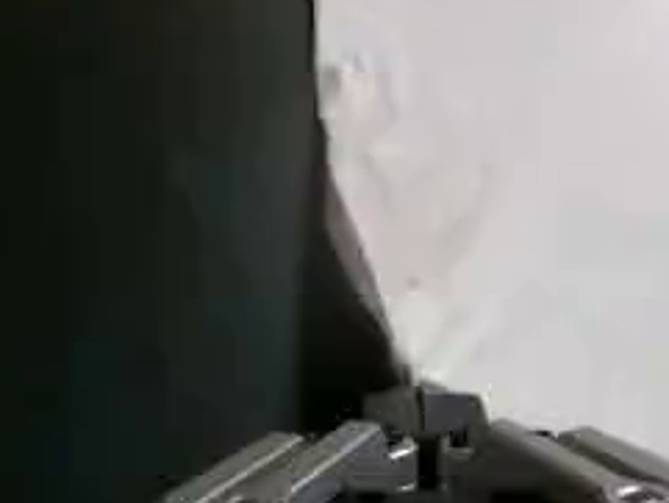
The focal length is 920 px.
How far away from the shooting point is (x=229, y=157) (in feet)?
1.202

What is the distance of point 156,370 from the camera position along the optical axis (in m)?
0.278

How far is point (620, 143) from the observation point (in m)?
0.410

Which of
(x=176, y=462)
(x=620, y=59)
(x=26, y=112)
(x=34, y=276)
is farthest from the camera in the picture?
(x=620, y=59)

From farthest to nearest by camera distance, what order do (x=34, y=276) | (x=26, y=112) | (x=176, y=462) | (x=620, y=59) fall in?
(x=620, y=59), (x=26, y=112), (x=34, y=276), (x=176, y=462)

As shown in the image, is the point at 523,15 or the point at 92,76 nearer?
the point at 92,76

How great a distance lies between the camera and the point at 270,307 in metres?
0.306

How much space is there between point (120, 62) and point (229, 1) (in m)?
0.086

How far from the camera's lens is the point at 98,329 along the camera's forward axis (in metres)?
0.287

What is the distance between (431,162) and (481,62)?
10.1cm

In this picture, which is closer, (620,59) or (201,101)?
(201,101)

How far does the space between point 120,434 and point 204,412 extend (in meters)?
0.024

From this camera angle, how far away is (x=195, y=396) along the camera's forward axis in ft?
0.896

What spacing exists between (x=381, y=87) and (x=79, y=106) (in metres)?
0.133

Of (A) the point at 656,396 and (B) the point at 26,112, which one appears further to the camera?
(B) the point at 26,112

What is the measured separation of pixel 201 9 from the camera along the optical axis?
0.457m

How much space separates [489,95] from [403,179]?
91 mm

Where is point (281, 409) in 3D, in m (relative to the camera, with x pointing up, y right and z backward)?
(-0.046, -0.015, -0.275)

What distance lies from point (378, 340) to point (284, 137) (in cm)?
11.7

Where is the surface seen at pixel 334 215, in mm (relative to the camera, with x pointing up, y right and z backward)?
(14, 0, -345)

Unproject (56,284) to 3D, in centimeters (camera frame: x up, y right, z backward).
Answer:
(-1.0, -8.8, -29.8)

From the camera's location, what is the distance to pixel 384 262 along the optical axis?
0.319m

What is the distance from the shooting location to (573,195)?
0.371 m
